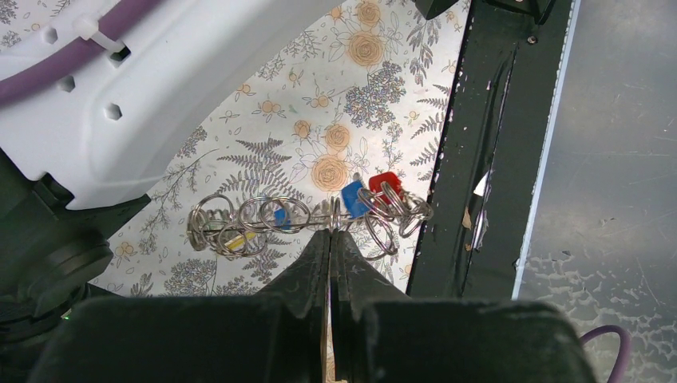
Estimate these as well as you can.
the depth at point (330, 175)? 0.377 meters.
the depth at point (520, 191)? 0.399 meters.
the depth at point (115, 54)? 0.121 meters.
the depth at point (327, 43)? 0.382 meters.
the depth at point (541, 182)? 0.403 meters.
